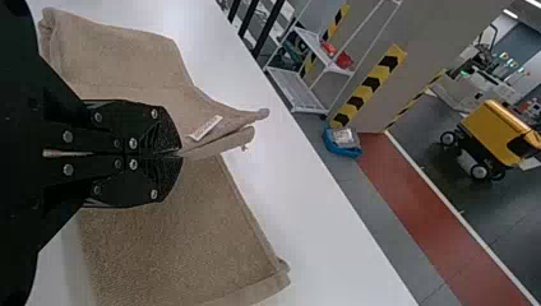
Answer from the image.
Tell me how far into the scene the towel at (177, 235) sits, measured from the camera. Use a full sentence.
The z-distance from the camera to the towel at (177, 235) is 0.26 metres.
what is distance of the point at (437, 273) to the camera
Use a full sentence.
The distance between the lens and the point at (437, 273) is 1.76 metres.
Could you estimate how much farther the yellow cart at (495, 134) is from the camera than the point at (351, 124)? Use a full sentence.
The offset in depth of the yellow cart at (495, 134) relative to the point at (351, 124) is 0.62 metres.
What's the camera's distance to the point at (260, 97)? Use a full sentence.
The camera sees the point at (260, 97) at a depth of 0.53 metres.
